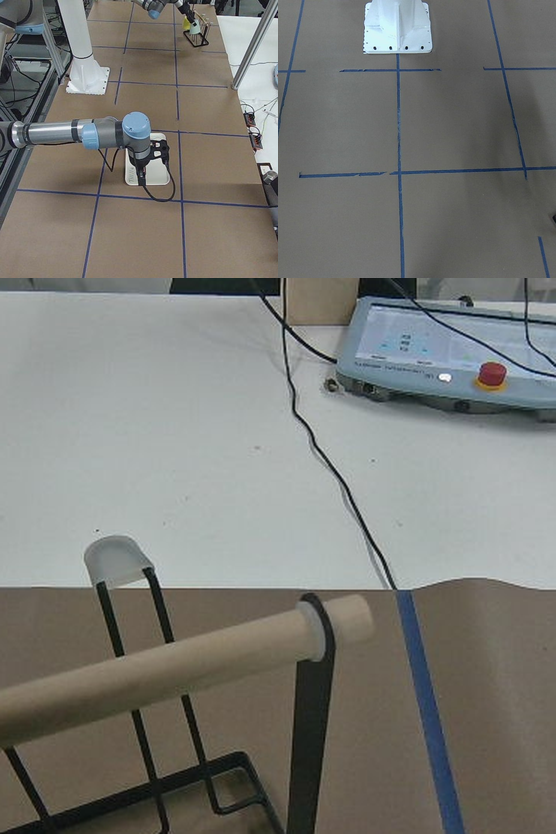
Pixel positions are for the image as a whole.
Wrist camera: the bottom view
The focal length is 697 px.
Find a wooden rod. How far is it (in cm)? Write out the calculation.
Position in the image: (78, 687)
Edges: (44, 678), (60, 731)
Apparent span = √((60 − 44)² + (731 − 678)²) = 55 px
Actual span ≈ 1.4 cm
Depth = focal length × actual span / apparent span = 697 × 1.4 / 55 = 17.7 cm
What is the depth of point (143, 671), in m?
0.175
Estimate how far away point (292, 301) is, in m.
0.929
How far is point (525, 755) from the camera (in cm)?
36.7
